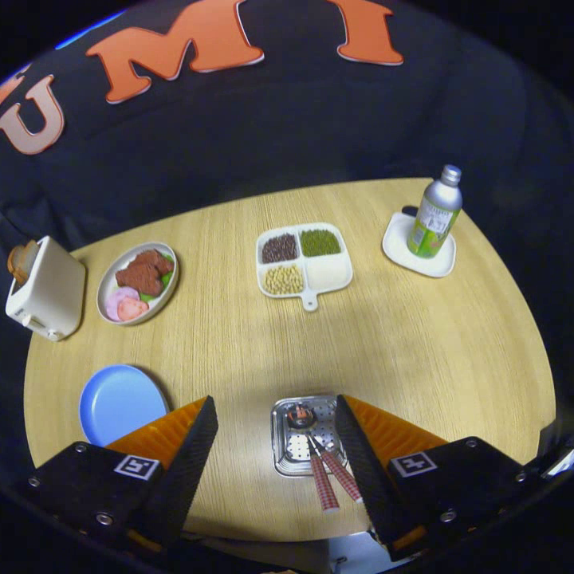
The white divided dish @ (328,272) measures 0.162 m across.
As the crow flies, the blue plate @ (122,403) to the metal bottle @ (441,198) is 0.613 m.
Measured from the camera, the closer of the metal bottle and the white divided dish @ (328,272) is the metal bottle.
